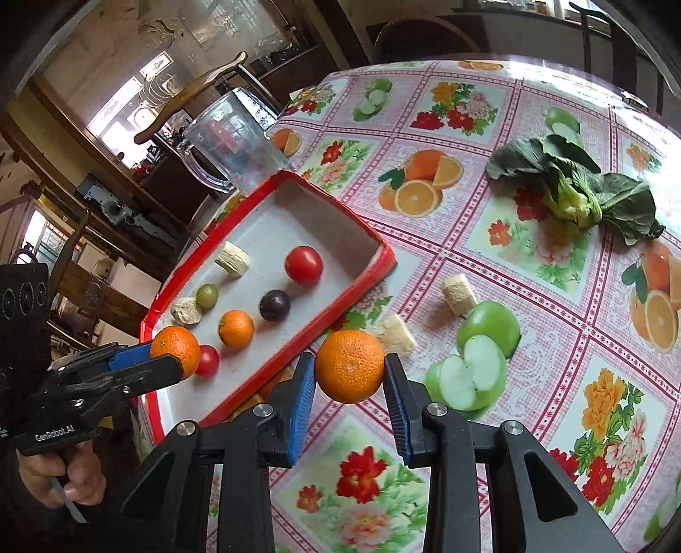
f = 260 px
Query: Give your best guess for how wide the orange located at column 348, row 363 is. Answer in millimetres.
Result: Around 31 millimetres.
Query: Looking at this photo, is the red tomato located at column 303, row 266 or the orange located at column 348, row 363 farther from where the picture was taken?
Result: The red tomato.
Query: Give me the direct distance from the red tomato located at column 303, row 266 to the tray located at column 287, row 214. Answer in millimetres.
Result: Around 111 millimetres.
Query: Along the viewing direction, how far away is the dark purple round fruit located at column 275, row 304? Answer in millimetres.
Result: Around 207 millimetres.
